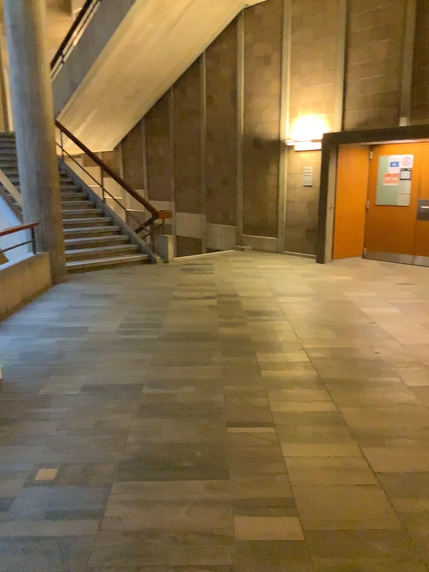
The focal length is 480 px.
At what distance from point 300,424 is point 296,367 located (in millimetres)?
918

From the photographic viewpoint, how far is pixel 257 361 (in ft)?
13.2

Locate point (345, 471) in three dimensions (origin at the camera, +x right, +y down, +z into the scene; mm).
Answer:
(689, 977, 2523)

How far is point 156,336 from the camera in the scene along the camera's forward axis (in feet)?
15.2

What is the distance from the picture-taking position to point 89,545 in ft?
6.66

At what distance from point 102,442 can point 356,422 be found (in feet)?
5.17

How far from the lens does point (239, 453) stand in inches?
106

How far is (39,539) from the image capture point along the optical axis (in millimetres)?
2073

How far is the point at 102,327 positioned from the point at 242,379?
73.0 inches

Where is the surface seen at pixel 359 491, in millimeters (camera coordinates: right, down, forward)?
(711, 1013, 2359)

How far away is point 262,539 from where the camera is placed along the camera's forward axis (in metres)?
2.07

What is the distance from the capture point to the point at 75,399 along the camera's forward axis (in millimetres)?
3354

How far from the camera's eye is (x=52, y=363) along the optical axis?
13.2 ft

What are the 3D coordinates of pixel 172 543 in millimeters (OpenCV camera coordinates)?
(-179, 1096, 2043)

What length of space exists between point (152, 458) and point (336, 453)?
103cm

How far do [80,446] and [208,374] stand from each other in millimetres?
1260

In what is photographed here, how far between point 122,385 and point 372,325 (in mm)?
2699

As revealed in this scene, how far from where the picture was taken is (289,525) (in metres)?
2.14
